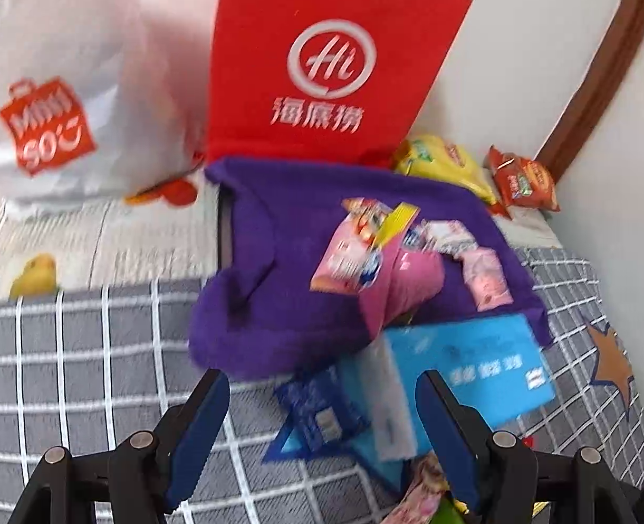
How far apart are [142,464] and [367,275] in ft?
0.670

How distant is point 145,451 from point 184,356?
0.163 meters

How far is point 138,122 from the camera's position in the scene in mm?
242

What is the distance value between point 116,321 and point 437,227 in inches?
13.49

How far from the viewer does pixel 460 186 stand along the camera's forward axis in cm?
41.1

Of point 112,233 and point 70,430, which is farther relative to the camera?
point 112,233

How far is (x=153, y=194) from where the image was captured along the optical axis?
312 millimetres

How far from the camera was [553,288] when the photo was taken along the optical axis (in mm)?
388

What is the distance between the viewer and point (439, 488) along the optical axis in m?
0.169

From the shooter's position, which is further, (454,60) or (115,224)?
(454,60)

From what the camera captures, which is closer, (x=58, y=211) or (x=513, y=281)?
(x=58, y=211)

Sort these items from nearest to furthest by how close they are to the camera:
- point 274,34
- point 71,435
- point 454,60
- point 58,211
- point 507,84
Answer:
point 71,435
point 274,34
point 58,211
point 454,60
point 507,84

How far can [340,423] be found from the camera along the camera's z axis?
7.95 inches

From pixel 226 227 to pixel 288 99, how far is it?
0.144 metres

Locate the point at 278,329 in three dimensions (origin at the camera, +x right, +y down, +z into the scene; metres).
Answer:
(-0.034, 0.052, 0.244)

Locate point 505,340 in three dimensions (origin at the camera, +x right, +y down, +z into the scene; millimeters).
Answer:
(148, 61, 225)

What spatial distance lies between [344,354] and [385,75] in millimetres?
272

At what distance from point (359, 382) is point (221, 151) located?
0.269m

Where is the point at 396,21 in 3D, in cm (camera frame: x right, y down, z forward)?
(7.0, -23.0, 24.1)

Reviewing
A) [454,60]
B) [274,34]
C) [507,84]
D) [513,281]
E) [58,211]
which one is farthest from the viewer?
[507,84]

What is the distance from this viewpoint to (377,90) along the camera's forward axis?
0.998 ft

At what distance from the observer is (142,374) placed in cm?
19.5

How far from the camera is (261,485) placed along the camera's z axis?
17.2cm
